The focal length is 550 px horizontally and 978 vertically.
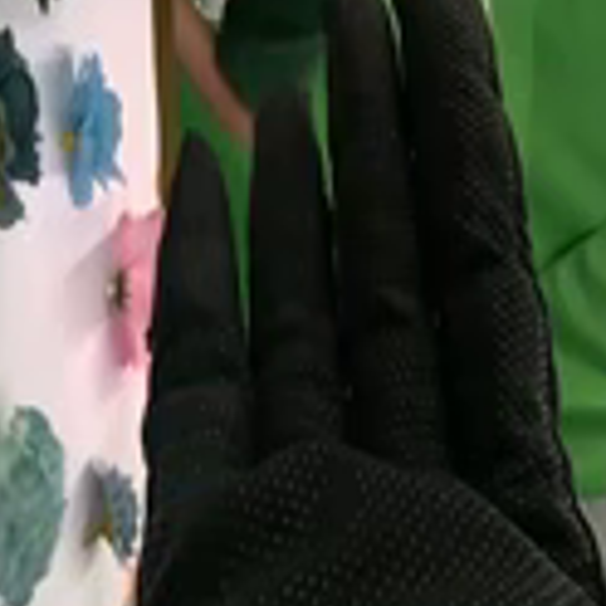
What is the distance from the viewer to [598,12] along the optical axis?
1261 mm

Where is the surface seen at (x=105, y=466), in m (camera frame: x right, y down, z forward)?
(-0.119, 0.055, 0.351)

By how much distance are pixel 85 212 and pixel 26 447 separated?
0.115 meters

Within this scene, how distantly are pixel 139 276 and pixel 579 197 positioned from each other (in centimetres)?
125.2

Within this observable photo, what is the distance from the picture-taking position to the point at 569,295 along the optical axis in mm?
1338

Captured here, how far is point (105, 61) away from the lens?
342 millimetres

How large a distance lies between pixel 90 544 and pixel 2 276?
11.9cm

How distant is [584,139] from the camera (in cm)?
129.8

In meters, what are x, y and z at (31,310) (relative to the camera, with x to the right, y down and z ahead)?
(-0.127, 0.001, 0.270)

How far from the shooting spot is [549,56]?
1285 mm

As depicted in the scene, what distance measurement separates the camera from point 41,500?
223 mm

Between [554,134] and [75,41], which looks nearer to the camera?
[75,41]

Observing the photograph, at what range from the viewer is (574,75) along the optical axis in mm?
1284

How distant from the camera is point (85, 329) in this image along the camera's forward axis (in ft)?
1.060

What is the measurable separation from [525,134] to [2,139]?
1.300 m

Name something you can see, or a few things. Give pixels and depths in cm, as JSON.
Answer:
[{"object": "small blue flower", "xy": [114, 510], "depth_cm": 32.3}, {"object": "pale green flower", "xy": [17, 505], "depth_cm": 22.0}]
